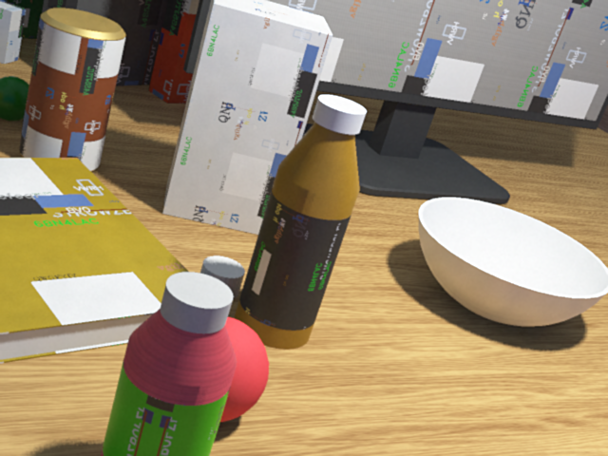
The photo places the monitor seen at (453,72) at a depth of 937 millimetres.
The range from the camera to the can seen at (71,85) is 667 millimetres.
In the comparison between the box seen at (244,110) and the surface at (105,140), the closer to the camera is the box seen at (244,110).
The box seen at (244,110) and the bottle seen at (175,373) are 327 millimetres apart.
